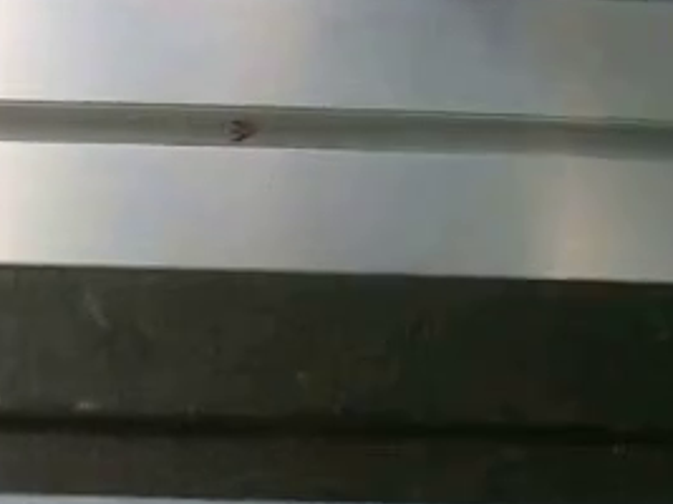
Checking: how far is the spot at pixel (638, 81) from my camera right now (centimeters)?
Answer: 25.5
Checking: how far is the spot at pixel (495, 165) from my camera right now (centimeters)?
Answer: 24.5
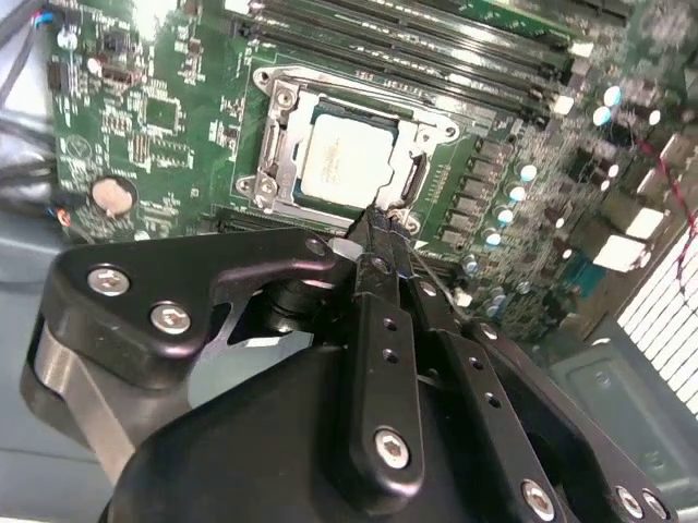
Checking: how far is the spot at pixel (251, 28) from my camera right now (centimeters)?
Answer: 18.5
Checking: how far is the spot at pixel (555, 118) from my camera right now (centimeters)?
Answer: 19.8
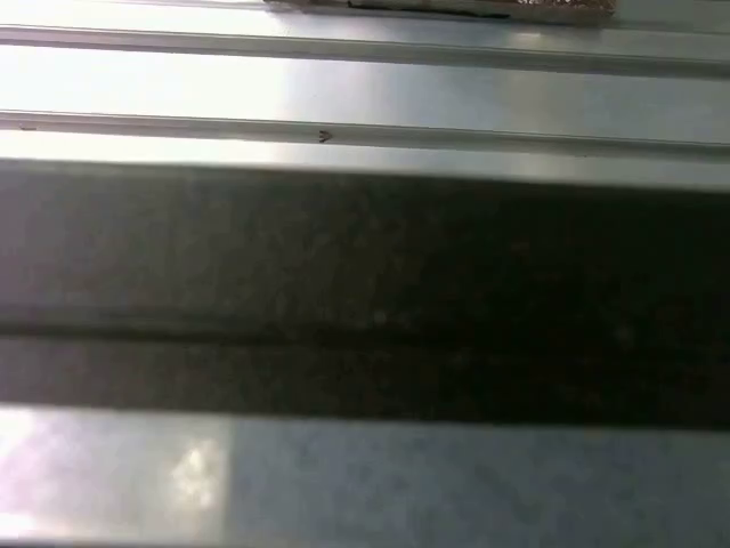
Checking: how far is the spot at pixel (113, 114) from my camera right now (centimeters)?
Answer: 20.0
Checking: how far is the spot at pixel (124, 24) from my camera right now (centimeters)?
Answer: 20.4
